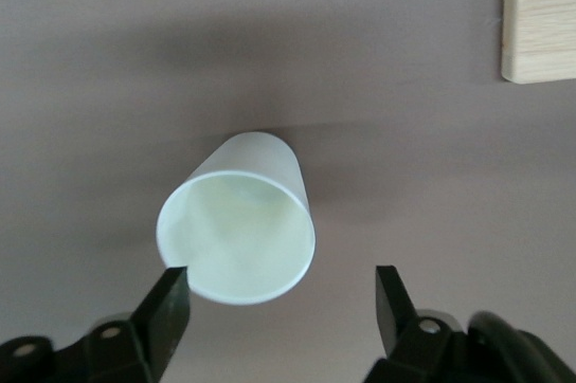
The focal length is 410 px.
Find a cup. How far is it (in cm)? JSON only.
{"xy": [243, 240], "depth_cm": 23.1}
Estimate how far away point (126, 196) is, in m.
0.276
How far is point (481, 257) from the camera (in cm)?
29.3
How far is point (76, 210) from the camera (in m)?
0.280
